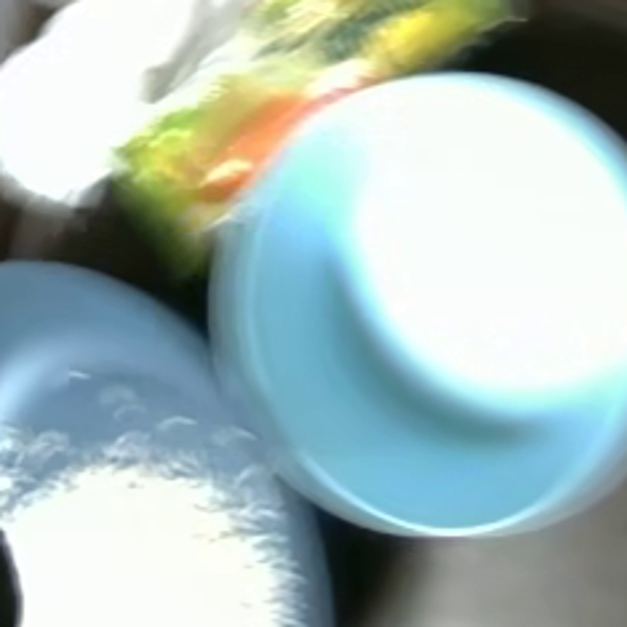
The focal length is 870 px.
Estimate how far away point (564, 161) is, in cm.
22.9
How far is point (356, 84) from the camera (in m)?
0.267
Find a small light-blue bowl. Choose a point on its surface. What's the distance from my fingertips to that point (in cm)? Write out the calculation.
Where the fingertips would meet: at (401, 599), depth ≈ 9.5 cm
Small light-blue bowl: at (430, 446), depth ≈ 26.4 cm
Ahead = object depth - fingertip depth = 26.4 - 9.5 = 16.9 cm
Right of the fingertips ≈ 0.9 cm
Down from the fingertips ≈ 1.5 cm
Straight-line distance = √(ahead² + right² + down²) = √(16.9² + 0.9² + 1.5²) = 17.0 cm
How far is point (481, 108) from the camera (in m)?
0.230
